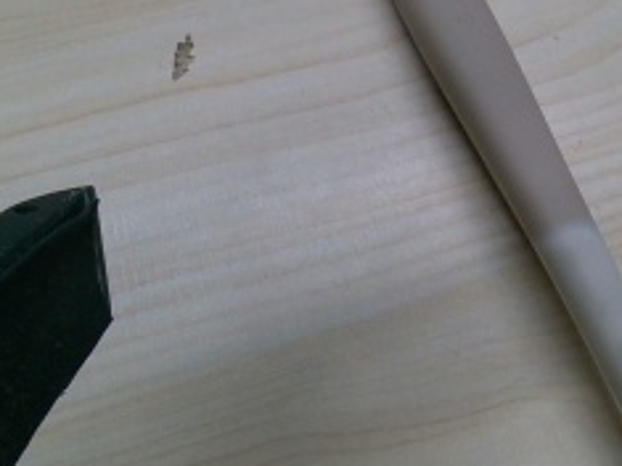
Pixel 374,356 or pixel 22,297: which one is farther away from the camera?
Pixel 374,356
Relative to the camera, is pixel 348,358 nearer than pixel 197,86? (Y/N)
Y
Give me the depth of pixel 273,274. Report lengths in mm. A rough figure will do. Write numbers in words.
One hundred fifty-two millimetres
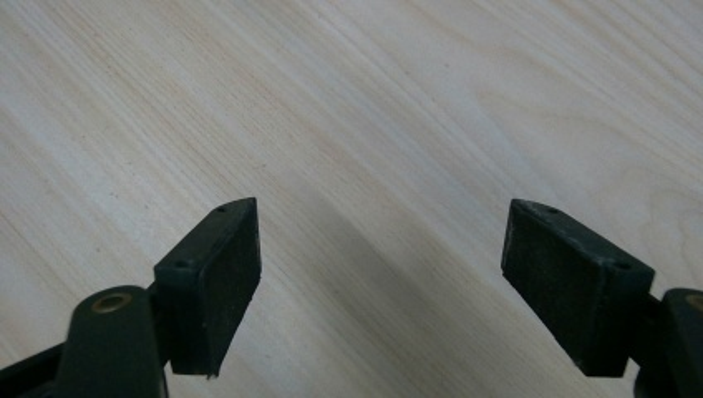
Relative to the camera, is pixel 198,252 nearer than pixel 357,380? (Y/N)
Y
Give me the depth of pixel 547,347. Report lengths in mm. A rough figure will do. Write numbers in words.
One hundred twenty-eight millimetres
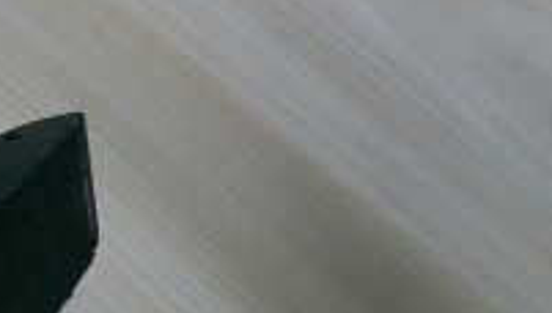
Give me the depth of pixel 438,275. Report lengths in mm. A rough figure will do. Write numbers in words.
One hundred sixty-two millimetres
